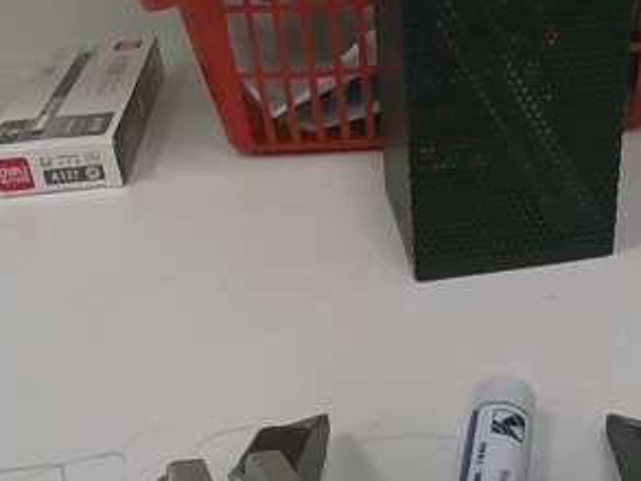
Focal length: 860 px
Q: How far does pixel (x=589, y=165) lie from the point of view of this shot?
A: That's 10.8 in.
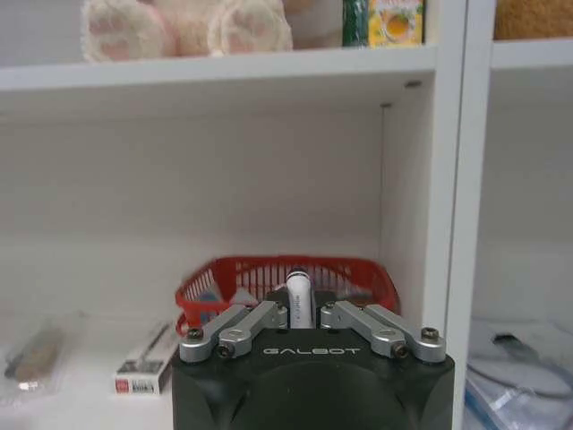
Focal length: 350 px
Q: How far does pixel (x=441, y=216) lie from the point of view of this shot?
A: That's 10.8 in.
